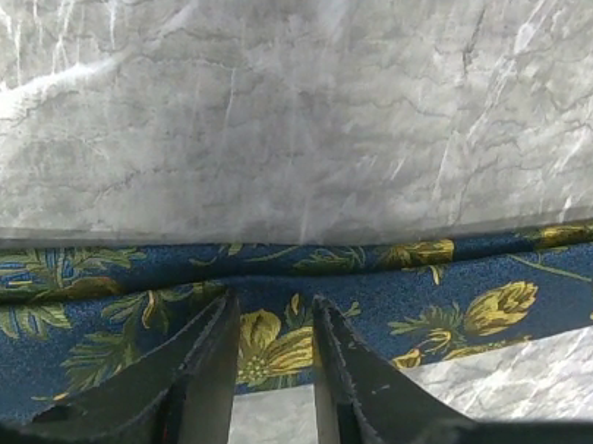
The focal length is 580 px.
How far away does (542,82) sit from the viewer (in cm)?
15.7

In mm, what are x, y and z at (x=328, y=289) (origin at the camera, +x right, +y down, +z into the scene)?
(9, 18, 156)

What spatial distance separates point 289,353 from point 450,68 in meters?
0.088

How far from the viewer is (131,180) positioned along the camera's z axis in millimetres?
132

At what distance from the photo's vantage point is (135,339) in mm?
142

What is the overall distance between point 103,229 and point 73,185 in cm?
1.3

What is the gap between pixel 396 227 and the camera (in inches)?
6.45

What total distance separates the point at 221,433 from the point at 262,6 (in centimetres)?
9.1

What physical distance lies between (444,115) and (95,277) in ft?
0.319

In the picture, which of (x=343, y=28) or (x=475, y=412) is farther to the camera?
(x=475, y=412)

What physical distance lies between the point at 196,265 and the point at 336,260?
3.8 cm

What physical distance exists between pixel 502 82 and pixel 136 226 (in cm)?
10.2

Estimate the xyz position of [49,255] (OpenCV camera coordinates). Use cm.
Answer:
(-5.7, 0.8, 13.2)

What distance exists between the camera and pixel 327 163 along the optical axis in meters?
0.147

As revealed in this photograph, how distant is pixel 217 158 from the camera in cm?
13.6

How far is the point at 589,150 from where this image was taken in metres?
0.174

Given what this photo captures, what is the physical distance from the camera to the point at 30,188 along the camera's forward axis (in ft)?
0.411

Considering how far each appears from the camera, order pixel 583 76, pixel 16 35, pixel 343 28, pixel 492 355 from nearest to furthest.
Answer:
pixel 16 35 → pixel 343 28 → pixel 583 76 → pixel 492 355

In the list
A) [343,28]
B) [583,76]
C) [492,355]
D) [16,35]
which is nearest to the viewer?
[16,35]

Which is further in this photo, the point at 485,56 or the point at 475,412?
the point at 475,412

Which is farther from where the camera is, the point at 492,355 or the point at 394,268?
the point at 492,355

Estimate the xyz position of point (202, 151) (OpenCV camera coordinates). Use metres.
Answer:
(-0.022, -0.016, 0.134)

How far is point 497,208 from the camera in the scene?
17.3 centimetres
